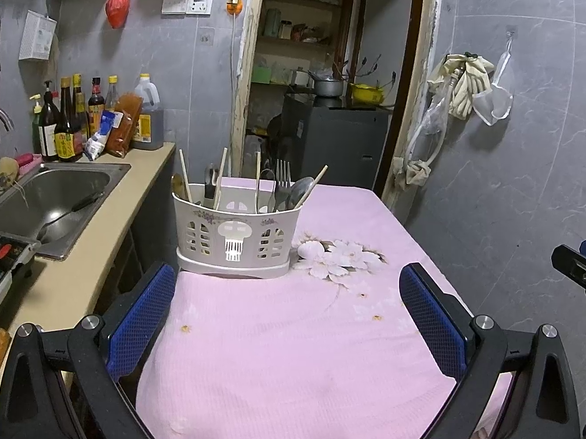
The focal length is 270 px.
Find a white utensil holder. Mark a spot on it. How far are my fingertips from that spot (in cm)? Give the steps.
Where the fingertips would meet: at (287, 257), depth ≈ 13.1 cm
White utensil holder: at (231, 240), depth ≈ 37.6 cm
Forward = object depth - fingertip depth = 37.6 - 13.1 = 24.5 cm
Right of the fingertips ≈ -8.0 cm
Down from the fingertips ≈ 4.2 cm
Distance = √(forward² + right² + down²) = √(24.5² + (-8.0)² + 4.2²) = 26.1 cm
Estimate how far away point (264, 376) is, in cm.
26.0
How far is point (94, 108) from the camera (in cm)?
73.3
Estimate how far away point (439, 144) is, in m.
0.98
